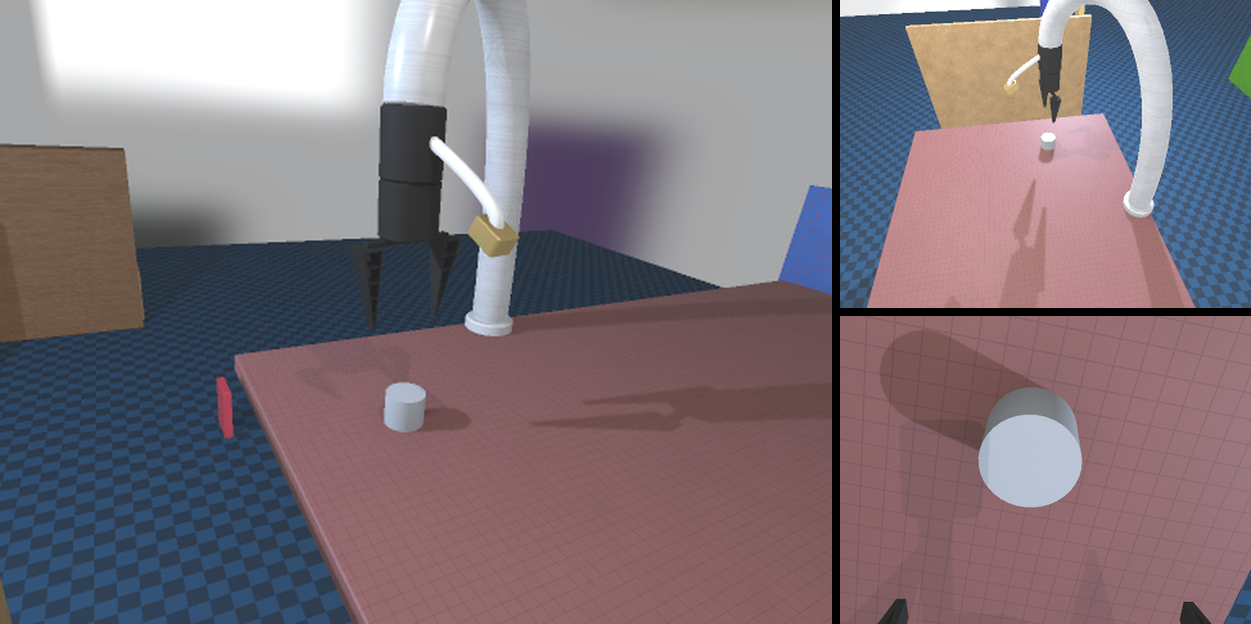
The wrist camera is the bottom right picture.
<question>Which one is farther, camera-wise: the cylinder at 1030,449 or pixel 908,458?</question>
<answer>pixel 908,458</answer>
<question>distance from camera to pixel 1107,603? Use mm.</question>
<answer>344 millimetres</answer>
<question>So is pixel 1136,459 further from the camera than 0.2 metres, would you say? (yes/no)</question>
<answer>yes</answer>
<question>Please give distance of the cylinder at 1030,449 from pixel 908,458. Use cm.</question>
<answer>8.9 centimetres</answer>
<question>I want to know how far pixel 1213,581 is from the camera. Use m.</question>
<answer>0.335 metres</answer>
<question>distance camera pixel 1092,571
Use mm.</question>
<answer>331 millimetres</answer>
